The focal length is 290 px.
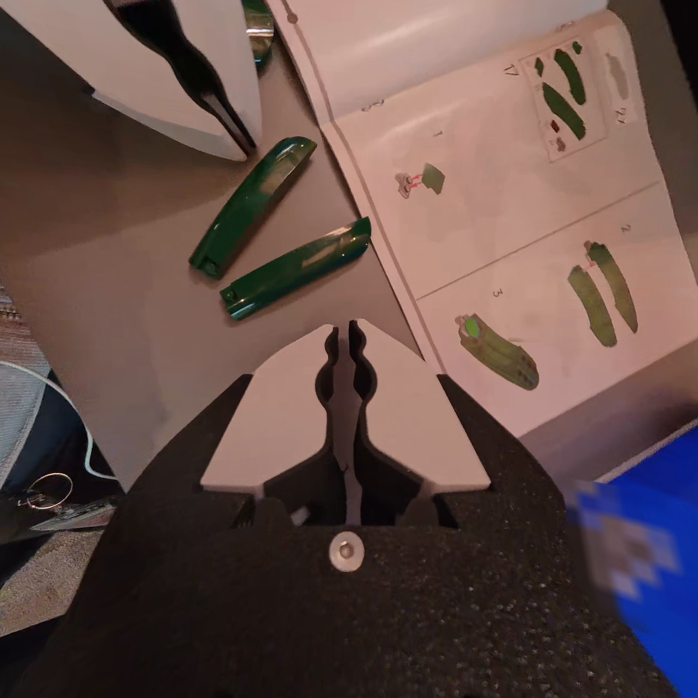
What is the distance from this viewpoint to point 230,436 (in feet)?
0.243

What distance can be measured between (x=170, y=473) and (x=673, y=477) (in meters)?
0.229

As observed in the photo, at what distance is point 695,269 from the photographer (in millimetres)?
179

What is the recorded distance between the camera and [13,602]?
30.91 inches

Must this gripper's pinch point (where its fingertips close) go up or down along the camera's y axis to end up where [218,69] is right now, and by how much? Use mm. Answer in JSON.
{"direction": "up", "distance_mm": 91}

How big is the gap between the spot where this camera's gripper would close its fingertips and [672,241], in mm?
206

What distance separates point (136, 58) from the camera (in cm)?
9.6

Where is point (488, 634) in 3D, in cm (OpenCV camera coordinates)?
(2.0, 4.0, 4.1)

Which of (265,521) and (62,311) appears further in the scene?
(62,311)

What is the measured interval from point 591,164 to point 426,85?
104mm

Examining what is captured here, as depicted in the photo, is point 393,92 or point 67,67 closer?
point 67,67

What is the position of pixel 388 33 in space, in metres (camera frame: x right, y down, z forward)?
(0.020, -0.157, 0.145)

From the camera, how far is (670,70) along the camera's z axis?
0.169m

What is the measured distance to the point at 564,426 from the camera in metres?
0.174

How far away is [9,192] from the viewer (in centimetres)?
13.1

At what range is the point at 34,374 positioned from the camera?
15.9cm

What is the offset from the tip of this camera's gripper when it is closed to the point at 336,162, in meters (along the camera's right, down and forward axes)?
(-0.005, -0.085, 0.006)

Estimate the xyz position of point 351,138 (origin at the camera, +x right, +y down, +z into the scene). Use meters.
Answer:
(0.001, -0.106, 0.148)

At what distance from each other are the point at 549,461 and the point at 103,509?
355mm

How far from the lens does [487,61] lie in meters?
0.154

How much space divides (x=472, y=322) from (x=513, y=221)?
60mm

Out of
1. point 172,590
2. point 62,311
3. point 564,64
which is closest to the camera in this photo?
point 172,590

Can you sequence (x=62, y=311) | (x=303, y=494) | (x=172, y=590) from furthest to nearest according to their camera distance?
(x=62, y=311)
(x=303, y=494)
(x=172, y=590)

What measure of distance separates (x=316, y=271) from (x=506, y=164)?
0.121m

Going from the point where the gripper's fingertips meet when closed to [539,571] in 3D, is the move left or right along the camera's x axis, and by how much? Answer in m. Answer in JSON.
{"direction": "right", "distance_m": 0.034}

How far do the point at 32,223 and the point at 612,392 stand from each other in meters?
0.317

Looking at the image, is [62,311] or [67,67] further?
[62,311]
